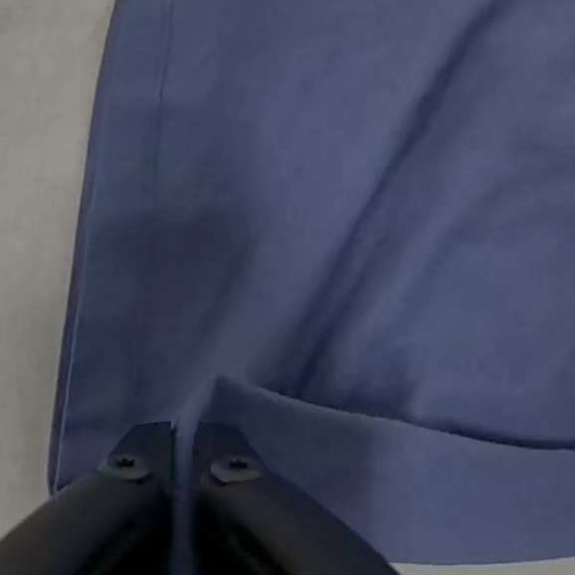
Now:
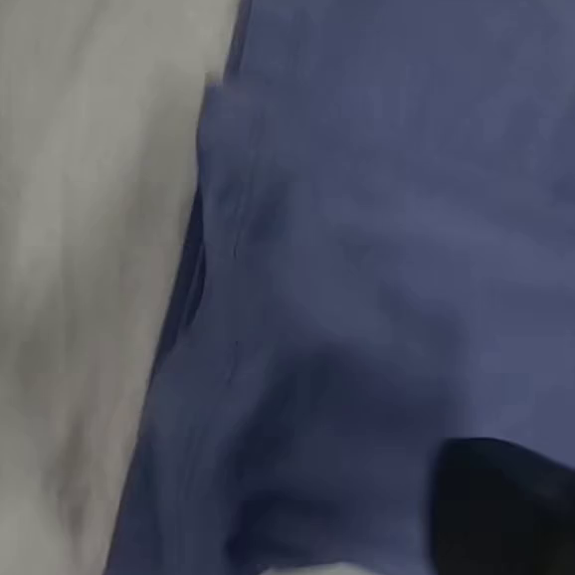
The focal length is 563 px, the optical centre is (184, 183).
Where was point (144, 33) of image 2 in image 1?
[17, 142]
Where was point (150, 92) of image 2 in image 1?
[28, 206]
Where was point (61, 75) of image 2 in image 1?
out of view
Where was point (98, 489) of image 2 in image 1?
out of view
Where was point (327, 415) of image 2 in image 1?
hidden
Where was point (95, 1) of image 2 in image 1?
out of view
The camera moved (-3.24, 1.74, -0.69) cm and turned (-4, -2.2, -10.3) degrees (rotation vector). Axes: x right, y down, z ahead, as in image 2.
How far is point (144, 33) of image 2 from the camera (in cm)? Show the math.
Same point in image 1: (17, 142)
Lens distortion: small
Without the rotation = (17, 142) rotated by (4, 2.2, 10.3) degrees = (52, 76)
Parallax in x = 52 − 144 = -92 px
Pixels from centre = 52 − 184 = -132 px
Depth = (focal length × move right − pixels from centre × move ahead) / parallax = (563 × (-3.24) − (-132) × (-0.69)) / (-92) = (-1824.12 − 91.08) / (-92) = -1915.2 / (-92) = 20.8 cm
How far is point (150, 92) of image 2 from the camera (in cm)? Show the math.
Same point in image 1: (28, 206)
Lens distortion: small
Without the rotation = (28, 206) rotated by (4, 2.2, 10.3) degrees = (53, 141)
Parallax in x = 53 − 150 = -97 px
Pixels from centre = 53 − 184 = -131 px
Depth = (focal length × move right − pixels from centre × move ahead) / parallax = (563 × (-3.24) − (-131) × (-0.69)) / (-97) = (-1824.12 − 90.39) / (-97) = -1914.51 / (-97) = 19.7 cm
